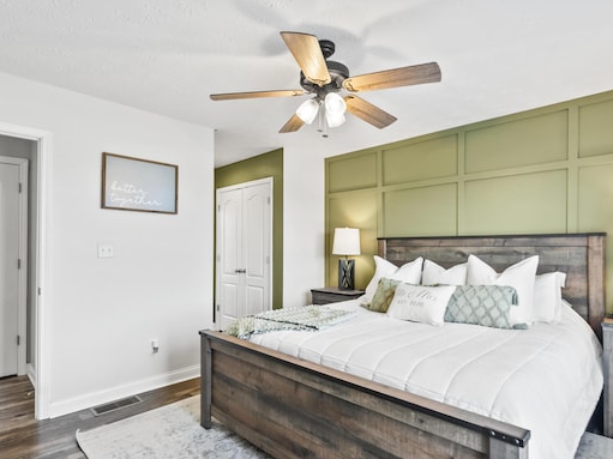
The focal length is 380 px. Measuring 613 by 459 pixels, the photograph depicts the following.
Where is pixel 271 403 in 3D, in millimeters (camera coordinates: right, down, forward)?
(-192, 979, 2119)

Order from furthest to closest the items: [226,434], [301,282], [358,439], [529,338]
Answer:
[301,282] → [226,434] → [529,338] → [358,439]

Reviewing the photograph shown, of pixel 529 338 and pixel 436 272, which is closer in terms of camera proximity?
pixel 529 338

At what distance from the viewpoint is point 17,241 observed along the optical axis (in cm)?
384

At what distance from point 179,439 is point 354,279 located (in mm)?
2467

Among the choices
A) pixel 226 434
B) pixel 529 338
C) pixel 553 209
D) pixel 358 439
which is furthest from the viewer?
pixel 553 209

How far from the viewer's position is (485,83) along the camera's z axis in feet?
8.80

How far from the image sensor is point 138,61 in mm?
2500

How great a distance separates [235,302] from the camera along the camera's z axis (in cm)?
518

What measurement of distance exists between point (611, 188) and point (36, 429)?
4.48m

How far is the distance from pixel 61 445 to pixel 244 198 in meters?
3.30

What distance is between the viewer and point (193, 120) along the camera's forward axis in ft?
11.8

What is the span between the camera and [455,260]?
11.4ft

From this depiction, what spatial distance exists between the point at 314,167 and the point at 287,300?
5.60 ft

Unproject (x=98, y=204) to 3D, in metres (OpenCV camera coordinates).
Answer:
(-1.67, -0.20, 3.13)

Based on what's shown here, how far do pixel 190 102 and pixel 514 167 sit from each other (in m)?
2.82

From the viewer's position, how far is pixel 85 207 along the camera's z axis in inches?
121

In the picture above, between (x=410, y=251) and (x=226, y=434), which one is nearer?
(x=226, y=434)

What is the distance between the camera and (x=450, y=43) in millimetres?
2179

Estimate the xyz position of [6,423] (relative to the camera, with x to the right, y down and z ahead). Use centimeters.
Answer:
(-210, 137, 274)

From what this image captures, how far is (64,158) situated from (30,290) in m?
1.68

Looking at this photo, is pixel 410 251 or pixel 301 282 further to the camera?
pixel 301 282

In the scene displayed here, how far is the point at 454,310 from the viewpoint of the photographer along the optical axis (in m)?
2.58
